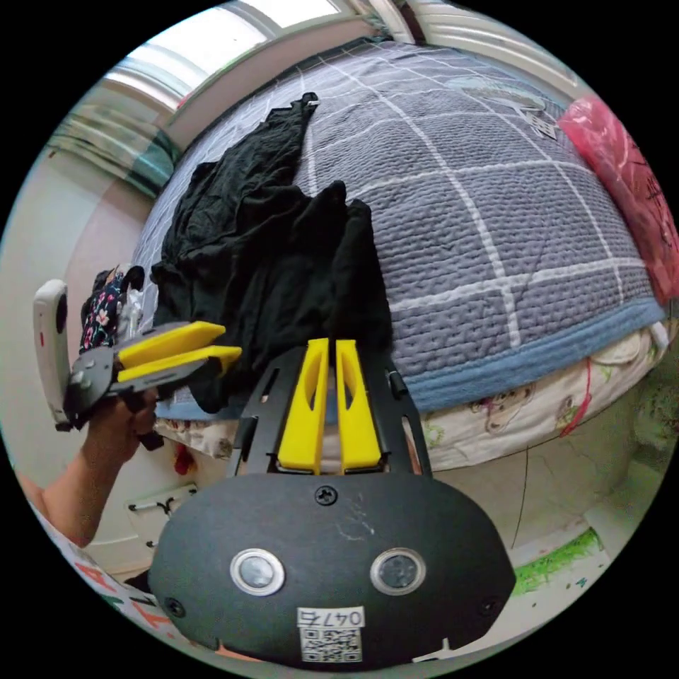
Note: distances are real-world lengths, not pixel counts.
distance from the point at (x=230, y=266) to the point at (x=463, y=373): 29.8 cm
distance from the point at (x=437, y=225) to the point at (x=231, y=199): 34.6 cm
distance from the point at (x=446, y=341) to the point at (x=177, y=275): 46.0 cm
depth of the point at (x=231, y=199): 26.9 cm
